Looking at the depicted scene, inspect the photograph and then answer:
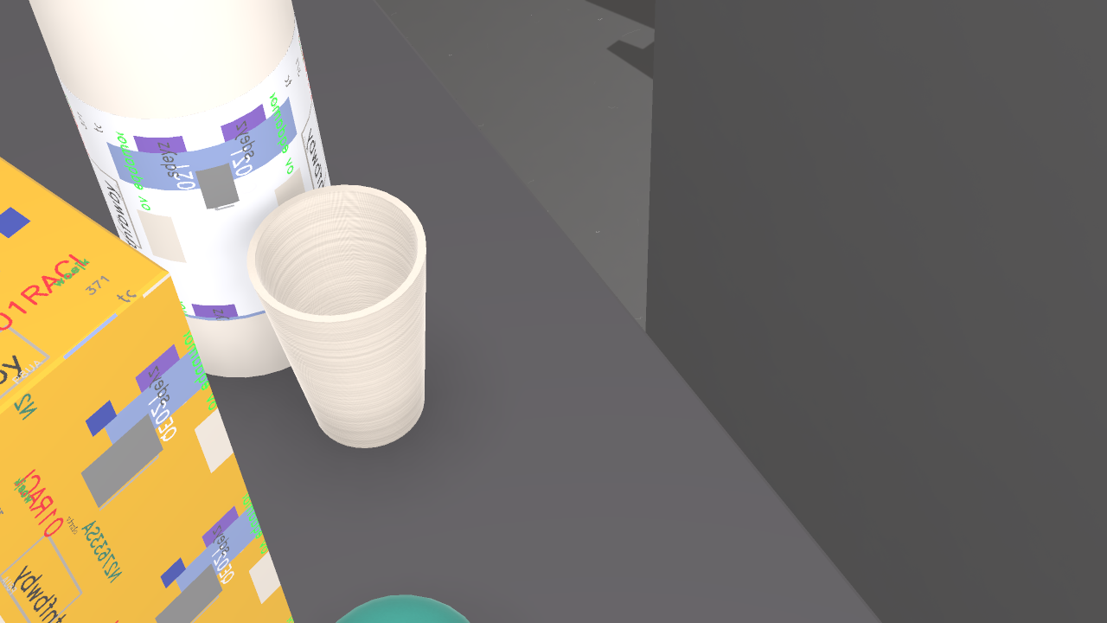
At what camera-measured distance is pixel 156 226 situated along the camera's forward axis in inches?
23.00

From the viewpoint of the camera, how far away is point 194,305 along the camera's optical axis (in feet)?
2.04

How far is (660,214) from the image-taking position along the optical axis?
146.8cm

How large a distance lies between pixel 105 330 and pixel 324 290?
0.33m

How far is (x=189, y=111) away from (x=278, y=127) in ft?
0.13

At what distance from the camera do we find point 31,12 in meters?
0.81

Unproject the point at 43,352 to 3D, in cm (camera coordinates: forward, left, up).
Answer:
(29.2, 9.7, -0.8)

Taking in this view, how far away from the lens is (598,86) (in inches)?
77.37

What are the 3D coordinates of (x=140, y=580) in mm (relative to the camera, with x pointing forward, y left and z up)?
(351, 94, -61)

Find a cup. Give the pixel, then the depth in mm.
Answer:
(341,275), 622 mm

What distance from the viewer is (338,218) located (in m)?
0.60

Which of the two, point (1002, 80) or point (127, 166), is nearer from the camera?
point (127, 166)

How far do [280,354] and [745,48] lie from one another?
631 mm

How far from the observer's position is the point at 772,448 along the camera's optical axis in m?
1.48

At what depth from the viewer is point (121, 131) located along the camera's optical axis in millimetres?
544

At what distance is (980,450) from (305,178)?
0.69 m

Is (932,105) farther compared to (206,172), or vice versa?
(932,105)
